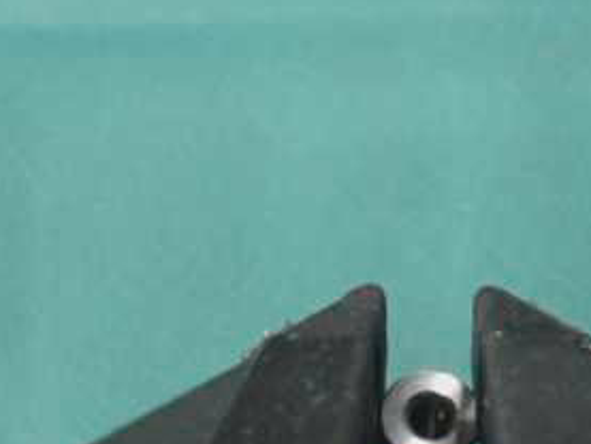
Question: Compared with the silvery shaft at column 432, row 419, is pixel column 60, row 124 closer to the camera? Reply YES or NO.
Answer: NO

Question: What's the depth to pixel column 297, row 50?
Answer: 333 millimeters

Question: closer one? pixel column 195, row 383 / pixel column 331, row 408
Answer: pixel column 331, row 408

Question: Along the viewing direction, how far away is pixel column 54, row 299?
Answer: 298 millimeters

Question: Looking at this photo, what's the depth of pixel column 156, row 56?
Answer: 333 millimeters

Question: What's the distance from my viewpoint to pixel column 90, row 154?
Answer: 318 millimeters

